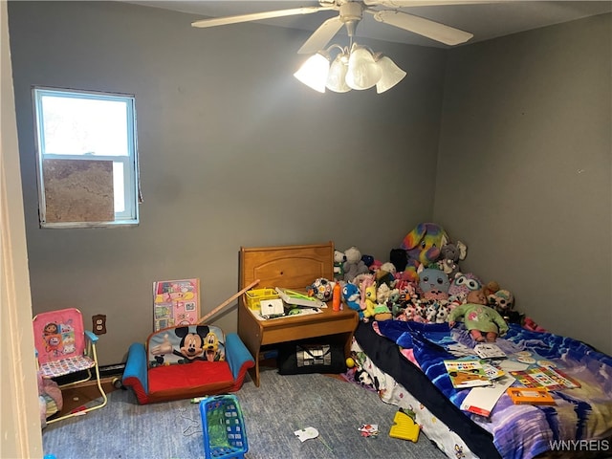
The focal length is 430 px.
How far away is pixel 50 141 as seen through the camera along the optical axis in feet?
8.80

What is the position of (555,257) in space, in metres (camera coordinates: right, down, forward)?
(1.68, 0.19, 2.89)

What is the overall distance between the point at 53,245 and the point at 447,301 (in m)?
2.74

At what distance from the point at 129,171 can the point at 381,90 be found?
1.78 m

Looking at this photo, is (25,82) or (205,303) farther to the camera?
(205,303)

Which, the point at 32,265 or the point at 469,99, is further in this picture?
the point at 469,99

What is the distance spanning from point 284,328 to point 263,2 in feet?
6.64

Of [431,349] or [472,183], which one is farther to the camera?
[472,183]

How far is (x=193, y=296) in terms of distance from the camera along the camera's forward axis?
10.2 ft

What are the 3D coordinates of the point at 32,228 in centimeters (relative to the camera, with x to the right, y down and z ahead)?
(-166, -1, 261)

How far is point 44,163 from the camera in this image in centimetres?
263

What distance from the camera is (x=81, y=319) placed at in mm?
2750

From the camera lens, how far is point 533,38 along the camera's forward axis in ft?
9.63

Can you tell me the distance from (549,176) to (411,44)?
4.93 feet

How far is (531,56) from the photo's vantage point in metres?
2.96

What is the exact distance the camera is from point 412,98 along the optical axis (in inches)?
142

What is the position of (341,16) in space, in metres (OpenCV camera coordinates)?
(0.14, -0.85, 1.73)

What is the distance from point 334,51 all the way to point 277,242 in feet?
4.90

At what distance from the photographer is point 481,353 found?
257 cm

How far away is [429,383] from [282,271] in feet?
4.40

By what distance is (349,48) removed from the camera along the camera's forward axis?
7.04ft
